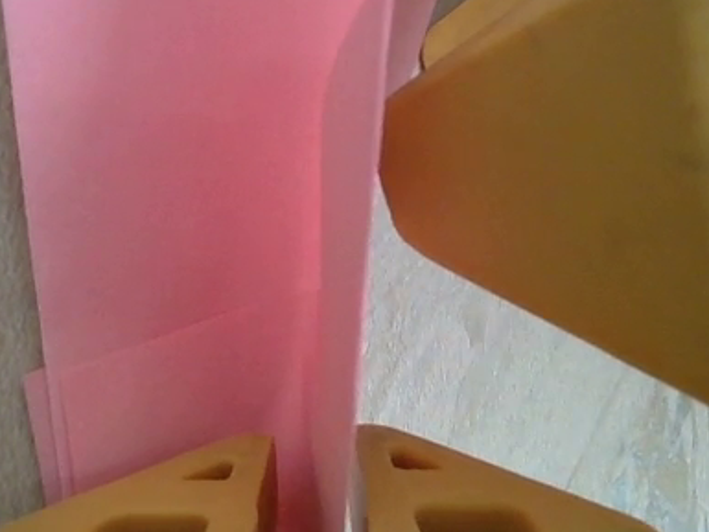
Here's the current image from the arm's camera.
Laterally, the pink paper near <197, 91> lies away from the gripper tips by 14 millimeters to the left.
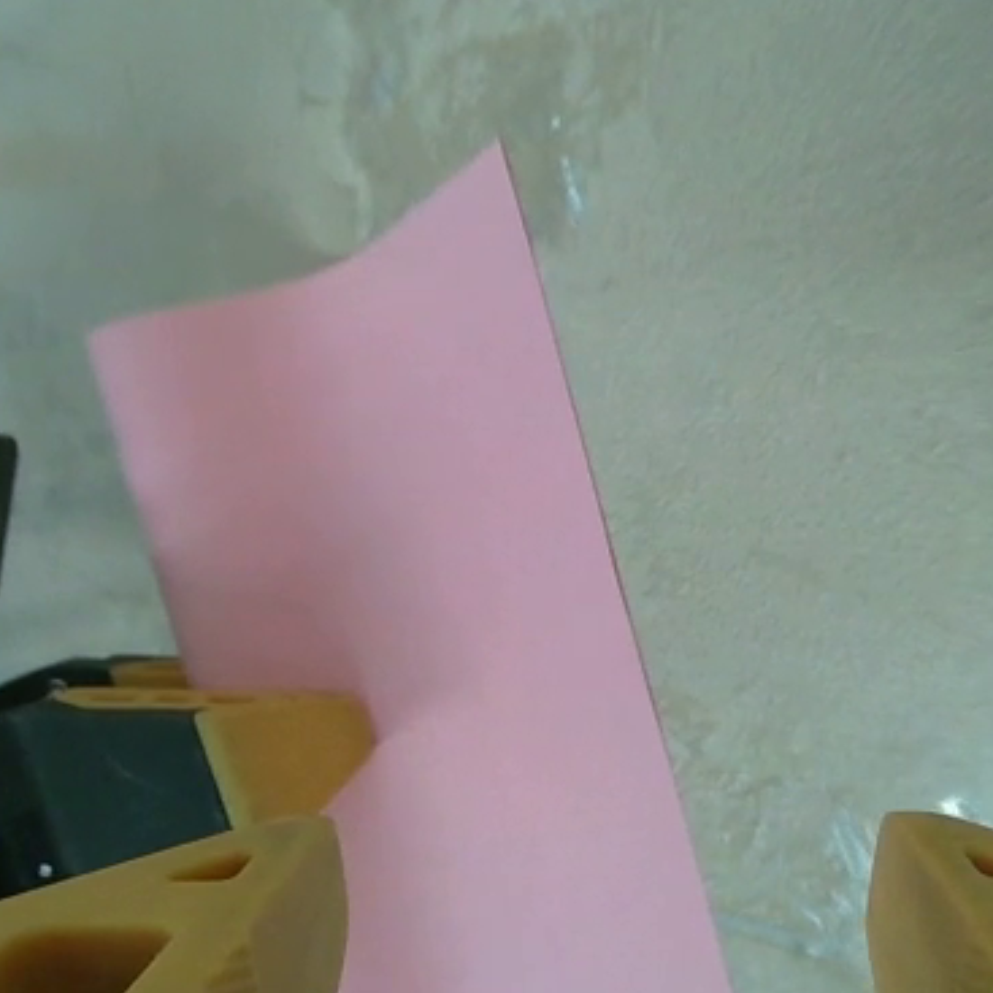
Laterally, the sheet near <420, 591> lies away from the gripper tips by 43 millimeters to the left.
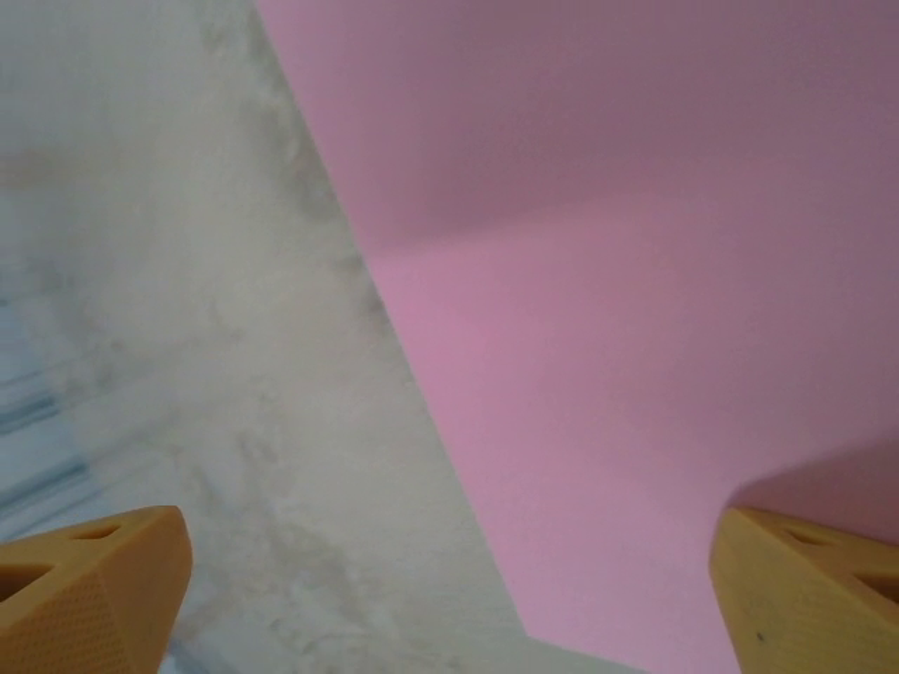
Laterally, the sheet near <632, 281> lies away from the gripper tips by 29 millimeters to the right.
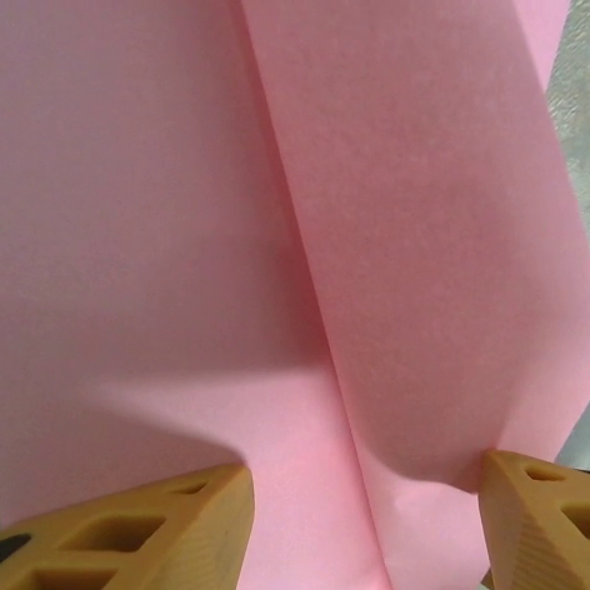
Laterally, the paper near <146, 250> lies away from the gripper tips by 28 millimeters to the left.
